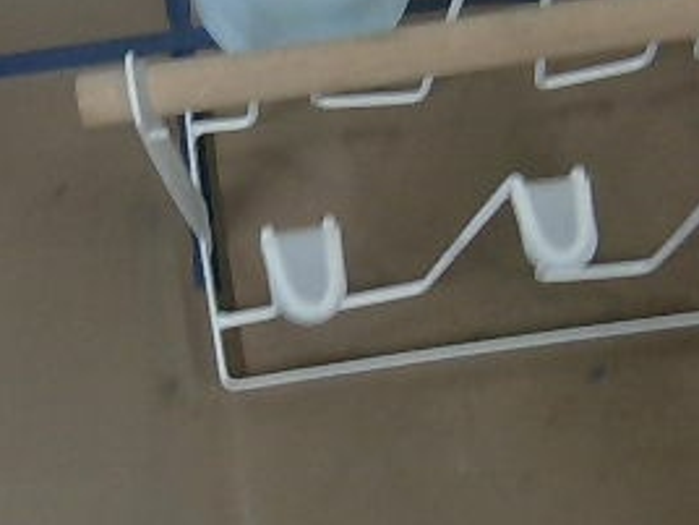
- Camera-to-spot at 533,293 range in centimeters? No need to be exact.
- approx. 47 centimeters
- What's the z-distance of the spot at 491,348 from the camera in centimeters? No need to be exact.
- approx. 47 centimeters
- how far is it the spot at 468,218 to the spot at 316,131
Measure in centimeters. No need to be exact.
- approx. 7 centimeters
